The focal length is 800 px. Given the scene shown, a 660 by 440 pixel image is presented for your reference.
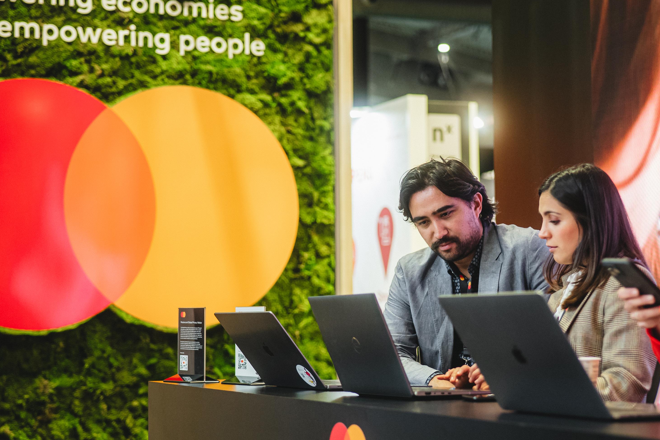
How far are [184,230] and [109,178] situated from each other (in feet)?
1.31

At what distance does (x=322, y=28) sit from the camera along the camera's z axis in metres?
3.91

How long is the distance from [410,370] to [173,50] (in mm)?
1876

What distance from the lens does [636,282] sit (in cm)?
154

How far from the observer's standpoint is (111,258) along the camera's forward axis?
3464 millimetres

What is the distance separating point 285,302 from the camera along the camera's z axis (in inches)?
147

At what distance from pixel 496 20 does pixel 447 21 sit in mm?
2857

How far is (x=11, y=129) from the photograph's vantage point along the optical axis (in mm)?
3373

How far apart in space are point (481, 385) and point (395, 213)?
13.2 ft

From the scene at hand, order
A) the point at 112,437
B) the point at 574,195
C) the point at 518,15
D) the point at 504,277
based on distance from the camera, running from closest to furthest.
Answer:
the point at 574,195, the point at 504,277, the point at 112,437, the point at 518,15

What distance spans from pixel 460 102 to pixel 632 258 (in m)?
4.28

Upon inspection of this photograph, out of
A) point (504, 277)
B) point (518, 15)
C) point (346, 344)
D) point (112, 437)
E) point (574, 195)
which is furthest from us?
point (518, 15)

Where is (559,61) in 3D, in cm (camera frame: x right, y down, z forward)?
(113, -78, 399)

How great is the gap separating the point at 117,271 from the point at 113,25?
3.63 feet

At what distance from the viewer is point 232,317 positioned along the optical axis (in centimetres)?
221

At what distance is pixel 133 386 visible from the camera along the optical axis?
346cm

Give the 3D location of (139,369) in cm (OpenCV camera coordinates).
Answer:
(-84, 66, 347)

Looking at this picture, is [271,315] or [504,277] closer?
[271,315]

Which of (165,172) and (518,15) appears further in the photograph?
(518,15)

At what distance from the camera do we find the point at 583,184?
223 centimetres

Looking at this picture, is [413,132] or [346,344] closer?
[346,344]

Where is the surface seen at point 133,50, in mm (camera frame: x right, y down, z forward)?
(-884, -764, 3595)

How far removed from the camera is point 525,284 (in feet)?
9.06
